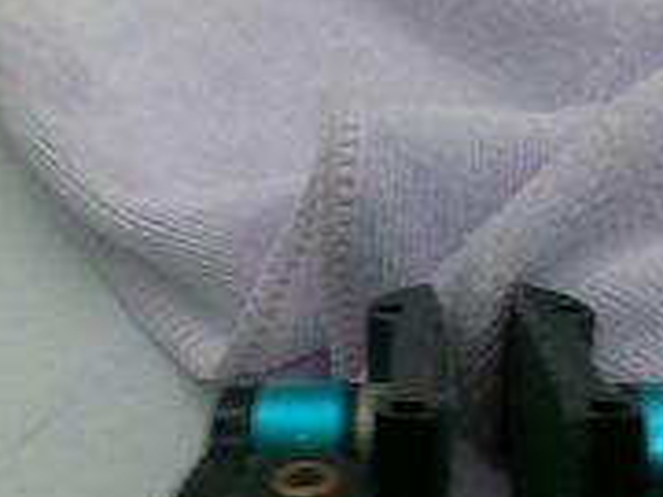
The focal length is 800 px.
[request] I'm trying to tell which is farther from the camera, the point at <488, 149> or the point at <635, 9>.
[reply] Farther: the point at <635, 9>
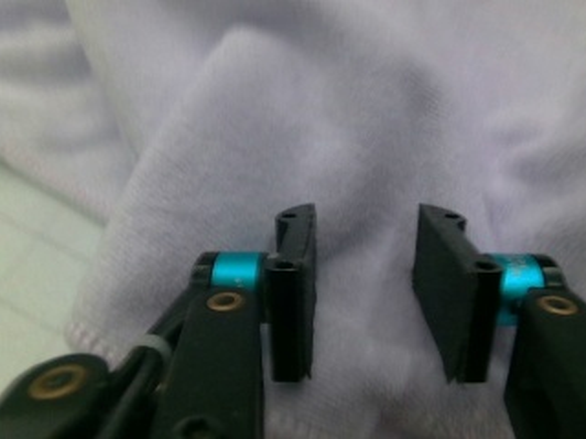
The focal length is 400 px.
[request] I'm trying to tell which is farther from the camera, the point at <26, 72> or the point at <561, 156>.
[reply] Farther: the point at <26, 72>
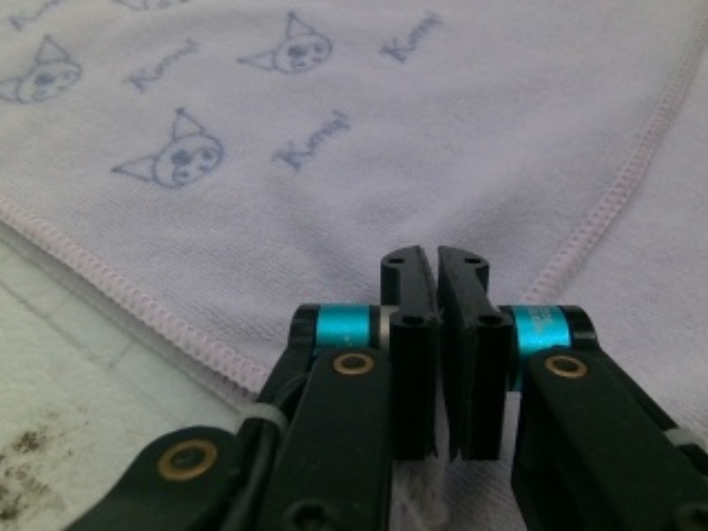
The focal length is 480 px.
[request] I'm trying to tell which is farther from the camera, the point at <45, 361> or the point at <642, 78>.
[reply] Farther: the point at <642, 78>
